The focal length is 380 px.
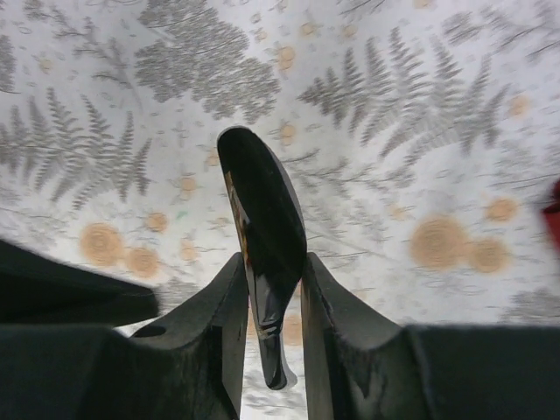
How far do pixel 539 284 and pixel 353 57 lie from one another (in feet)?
0.783

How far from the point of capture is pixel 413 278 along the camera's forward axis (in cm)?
31.6

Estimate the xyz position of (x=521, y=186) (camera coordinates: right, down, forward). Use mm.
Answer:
(191, -18, 299)

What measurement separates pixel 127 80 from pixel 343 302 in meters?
0.292

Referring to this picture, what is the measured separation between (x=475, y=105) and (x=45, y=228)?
37.8 centimetres

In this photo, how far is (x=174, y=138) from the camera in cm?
31.6

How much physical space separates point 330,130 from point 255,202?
0.649 feet

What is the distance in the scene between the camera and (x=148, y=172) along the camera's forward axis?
32.2 cm

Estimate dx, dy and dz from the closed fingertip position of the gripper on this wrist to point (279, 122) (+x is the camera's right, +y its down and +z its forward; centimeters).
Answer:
(0.2, -9.0, 15.8)

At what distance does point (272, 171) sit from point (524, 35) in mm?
275

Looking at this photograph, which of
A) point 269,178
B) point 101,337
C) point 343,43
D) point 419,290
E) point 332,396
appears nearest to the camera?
point 101,337

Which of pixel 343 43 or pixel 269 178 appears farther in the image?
pixel 343 43

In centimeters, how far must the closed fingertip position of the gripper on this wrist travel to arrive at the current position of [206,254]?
19.0

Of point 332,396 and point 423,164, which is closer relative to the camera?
point 332,396

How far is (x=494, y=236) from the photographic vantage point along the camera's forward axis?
30.6 centimetres

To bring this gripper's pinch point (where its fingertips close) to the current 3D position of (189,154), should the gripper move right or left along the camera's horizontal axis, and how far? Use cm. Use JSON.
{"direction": "left", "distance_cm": 7.4}

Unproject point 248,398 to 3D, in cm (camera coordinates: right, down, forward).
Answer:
(-2.9, 17.3, 34.4)

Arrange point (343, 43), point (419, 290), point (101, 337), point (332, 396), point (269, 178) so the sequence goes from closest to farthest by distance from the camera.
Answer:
point (101, 337)
point (332, 396)
point (269, 178)
point (343, 43)
point (419, 290)

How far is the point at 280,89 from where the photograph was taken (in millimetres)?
304

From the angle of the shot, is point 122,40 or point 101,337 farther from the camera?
point 122,40

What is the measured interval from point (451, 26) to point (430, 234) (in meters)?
0.161

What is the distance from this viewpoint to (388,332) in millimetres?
72

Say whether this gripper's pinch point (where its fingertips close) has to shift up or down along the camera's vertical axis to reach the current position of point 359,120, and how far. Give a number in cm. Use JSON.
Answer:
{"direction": "up", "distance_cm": 9.1}

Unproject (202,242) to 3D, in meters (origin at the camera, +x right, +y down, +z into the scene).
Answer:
(-0.067, 0.028, 0.327)

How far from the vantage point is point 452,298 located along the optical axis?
31.6 cm

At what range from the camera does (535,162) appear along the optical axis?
0.971ft

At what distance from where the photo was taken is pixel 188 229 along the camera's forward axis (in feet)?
1.069
